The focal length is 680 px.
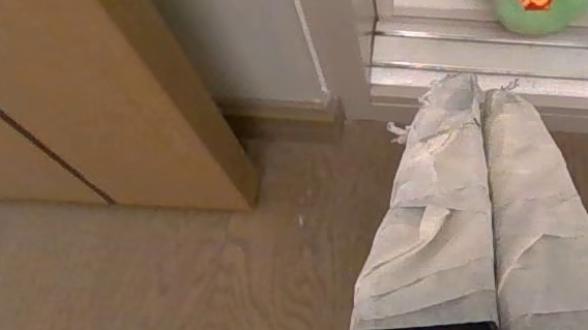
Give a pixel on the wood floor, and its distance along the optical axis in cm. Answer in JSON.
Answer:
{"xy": [57, 328], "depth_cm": 77.7}

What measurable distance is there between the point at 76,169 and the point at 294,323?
0.267 metres

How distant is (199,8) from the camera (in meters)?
0.599

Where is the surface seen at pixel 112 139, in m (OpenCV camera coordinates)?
(-0.148, -0.023, 0.593)

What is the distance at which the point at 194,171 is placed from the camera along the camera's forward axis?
653 mm

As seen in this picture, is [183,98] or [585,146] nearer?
[183,98]

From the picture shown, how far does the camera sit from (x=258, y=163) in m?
0.802

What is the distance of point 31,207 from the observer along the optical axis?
2.733 feet

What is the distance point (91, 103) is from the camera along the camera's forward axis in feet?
1.752

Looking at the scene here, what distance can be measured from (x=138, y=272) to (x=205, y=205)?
0.359 ft

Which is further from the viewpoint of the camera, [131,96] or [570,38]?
[570,38]

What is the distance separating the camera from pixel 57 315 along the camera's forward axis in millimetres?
782

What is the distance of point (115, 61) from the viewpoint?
0.465 m

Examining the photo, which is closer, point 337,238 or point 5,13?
point 5,13

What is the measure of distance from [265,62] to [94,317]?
0.335 meters

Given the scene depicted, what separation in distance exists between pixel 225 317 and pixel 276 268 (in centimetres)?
7.3

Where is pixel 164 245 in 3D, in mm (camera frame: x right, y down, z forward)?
(-140, 89, 789)

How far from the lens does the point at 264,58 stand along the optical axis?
2.202 feet
